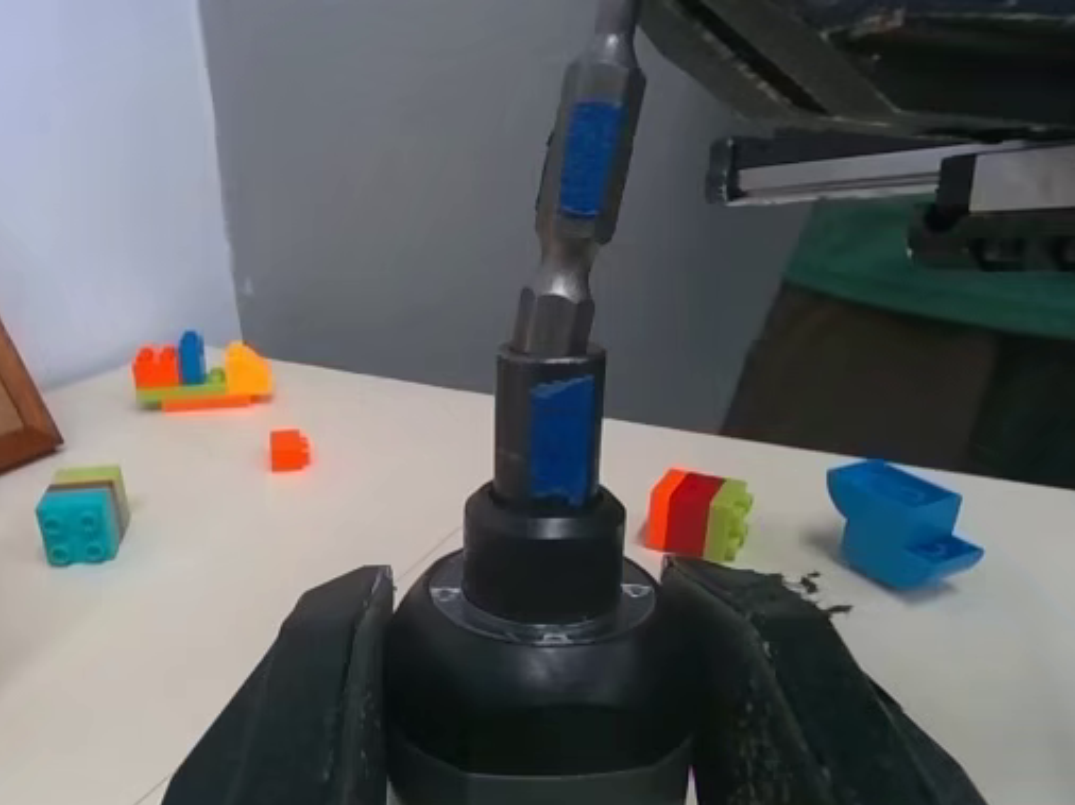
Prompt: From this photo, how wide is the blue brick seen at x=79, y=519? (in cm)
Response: 3.5

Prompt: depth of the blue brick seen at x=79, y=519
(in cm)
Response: 39.6

